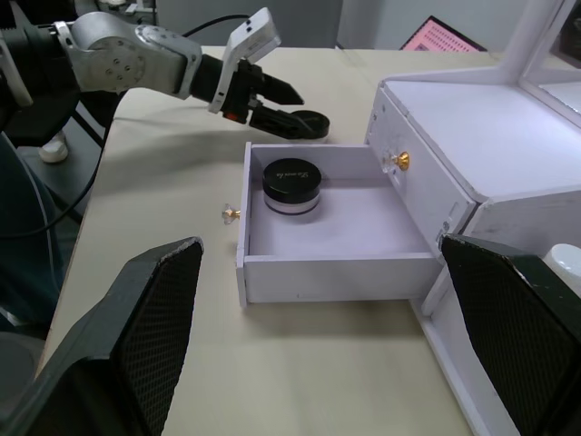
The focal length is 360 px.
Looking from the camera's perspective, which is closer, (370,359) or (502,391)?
(502,391)

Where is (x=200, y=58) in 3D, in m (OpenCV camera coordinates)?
(-0.093, -0.156, 0.353)

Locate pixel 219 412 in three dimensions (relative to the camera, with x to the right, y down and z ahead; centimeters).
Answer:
(-4.4, 11.8, 21.0)

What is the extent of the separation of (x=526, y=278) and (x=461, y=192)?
0.476 feet

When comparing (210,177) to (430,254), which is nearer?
(430,254)

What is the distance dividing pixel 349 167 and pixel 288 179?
6.9 centimetres

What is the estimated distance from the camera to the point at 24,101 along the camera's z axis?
29.8 centimetres

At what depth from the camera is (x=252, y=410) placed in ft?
0.698

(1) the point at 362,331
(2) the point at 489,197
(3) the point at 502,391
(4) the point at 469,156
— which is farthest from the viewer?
(1) the point at 362,331

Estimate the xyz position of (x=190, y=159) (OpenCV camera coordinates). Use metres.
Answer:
(-0.114, -0.061, 0.392)

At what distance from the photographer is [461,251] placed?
9.3cm

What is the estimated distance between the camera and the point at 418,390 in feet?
0.758

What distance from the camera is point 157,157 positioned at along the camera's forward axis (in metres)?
0.390

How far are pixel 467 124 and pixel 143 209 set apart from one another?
0.280 m

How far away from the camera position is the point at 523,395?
0.229ft

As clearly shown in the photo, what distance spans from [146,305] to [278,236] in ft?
0.789

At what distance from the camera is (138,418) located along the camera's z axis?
0.207 ft

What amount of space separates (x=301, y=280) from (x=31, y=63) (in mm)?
283

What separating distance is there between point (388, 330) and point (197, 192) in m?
0.218

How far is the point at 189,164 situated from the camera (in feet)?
1.264

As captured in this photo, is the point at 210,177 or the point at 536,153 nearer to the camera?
the point at 536,153

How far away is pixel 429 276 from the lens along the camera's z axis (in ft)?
0.826

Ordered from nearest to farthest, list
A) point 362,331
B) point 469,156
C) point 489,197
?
point 489,197 < point 469,156 < point 362,331
